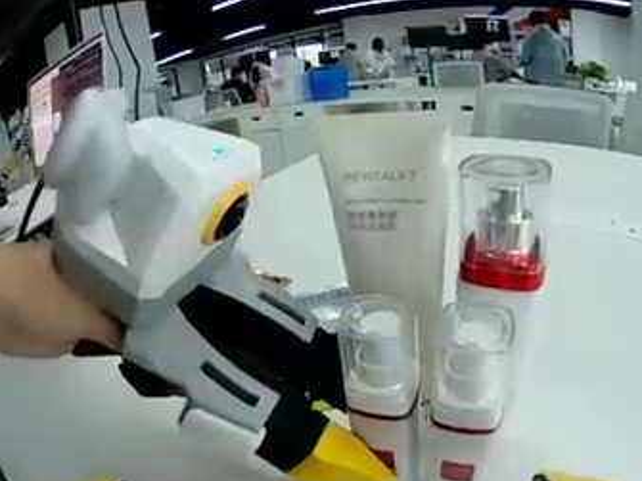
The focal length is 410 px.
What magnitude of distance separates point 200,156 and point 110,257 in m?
0.046

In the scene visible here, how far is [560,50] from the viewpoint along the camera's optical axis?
3.022m

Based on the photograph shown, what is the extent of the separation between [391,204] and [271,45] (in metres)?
5.960

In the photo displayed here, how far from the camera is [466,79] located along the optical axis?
9.652 ft

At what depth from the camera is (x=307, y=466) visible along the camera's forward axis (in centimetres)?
14.1

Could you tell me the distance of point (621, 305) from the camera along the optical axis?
0.966 ft

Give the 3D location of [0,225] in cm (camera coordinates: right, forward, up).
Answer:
(-52.8, 51.4, 5.0)

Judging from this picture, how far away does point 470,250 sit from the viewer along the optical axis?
161 millimetres

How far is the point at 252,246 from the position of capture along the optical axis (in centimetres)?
54.2

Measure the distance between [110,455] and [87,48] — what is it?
61.4cm

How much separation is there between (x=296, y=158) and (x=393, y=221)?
2698 mm

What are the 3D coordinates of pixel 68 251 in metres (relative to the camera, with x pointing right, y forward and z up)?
(-0.095, 0.130, -0.001)

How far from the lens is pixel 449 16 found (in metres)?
4.842

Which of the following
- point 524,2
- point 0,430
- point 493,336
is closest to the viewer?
point 493,336

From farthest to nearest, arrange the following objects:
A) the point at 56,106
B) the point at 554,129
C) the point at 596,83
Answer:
the point at 596,83 > the point at 554,129 > the point at 56,106

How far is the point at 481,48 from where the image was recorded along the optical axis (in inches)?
155.76

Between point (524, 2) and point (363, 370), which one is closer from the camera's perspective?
point (363, 370)

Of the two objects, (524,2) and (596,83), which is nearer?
(596,83)

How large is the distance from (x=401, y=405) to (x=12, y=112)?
523.9 centimetres

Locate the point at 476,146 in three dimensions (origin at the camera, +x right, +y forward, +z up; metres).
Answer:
(0.372, 0.915, 0.239)

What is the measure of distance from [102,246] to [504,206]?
150 mm

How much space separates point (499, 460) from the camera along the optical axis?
191mm

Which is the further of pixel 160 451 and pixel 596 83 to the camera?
pixel 596 83
